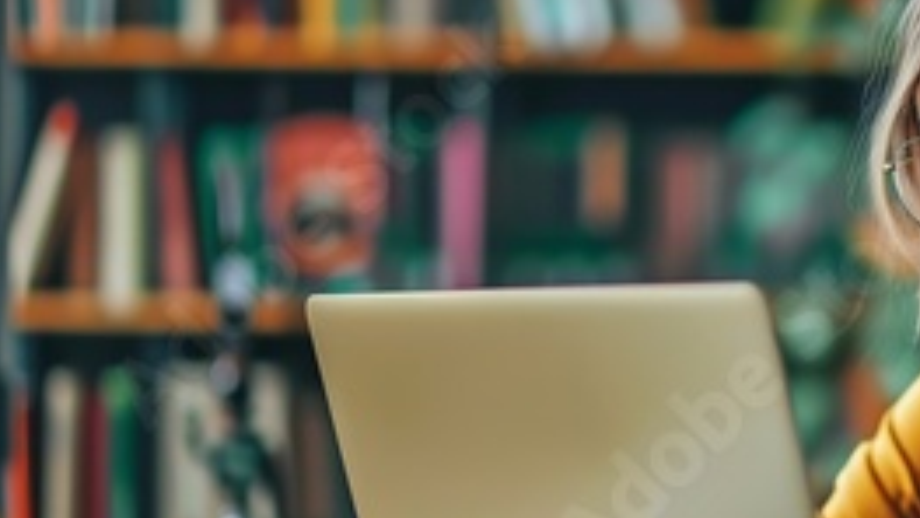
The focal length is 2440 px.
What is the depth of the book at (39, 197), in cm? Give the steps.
Edges: (66, 100), (13, 296)
True size ≈ 30.2 cm
Apparent size = sqrt((66 - 13)^2 + (296 - 100)^2) = 203 px
Distance = focal length * true size / apparent size = 2440 * 30.2 / 203 = 363.0 cm
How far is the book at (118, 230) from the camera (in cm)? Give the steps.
Edges: (120, 123), (120, 313)
True size ≈ 28.5 cm
Apparent size = 313 - 123 = 190 px
Distance = focal length * true size / apparent size = 2440 * 28.5 / 190 = 366.0 cm
